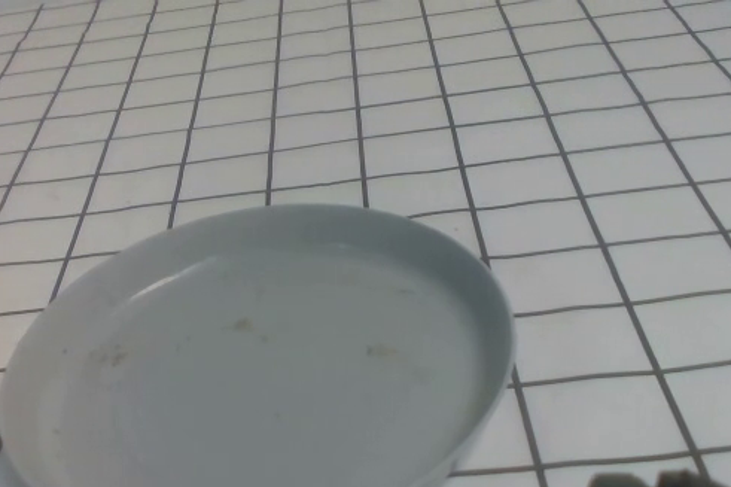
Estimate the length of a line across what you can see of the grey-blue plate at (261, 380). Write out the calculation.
Real span ≈ 18.3 cm
Opposite edges: (0, 412), (512, 356)
Span in the image = √((512 − 0)² + (412 − 356)²) = 515 px
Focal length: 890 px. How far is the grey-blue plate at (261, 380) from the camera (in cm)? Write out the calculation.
Distance = focal length × real span ÷ span in the image = 890 × 18.3 ÷ 515 = 31.6 cm
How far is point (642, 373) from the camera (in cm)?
32.3
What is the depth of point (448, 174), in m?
0.437
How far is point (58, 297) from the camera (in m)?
0.362
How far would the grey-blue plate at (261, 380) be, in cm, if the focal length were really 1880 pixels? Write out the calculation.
Distance = focal length × real span ÷ span in the image = 1880 × 18.3 ÷ 515 = 66.8 cm
